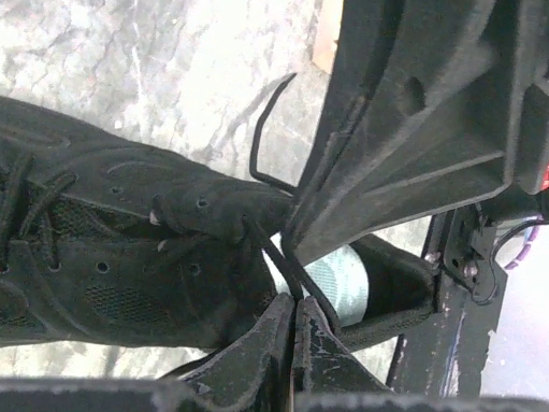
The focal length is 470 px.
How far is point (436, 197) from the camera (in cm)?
16.5
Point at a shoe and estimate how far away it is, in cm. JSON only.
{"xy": [18, 256], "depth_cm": 14.8}
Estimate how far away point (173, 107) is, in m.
0.266
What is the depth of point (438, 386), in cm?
39.2
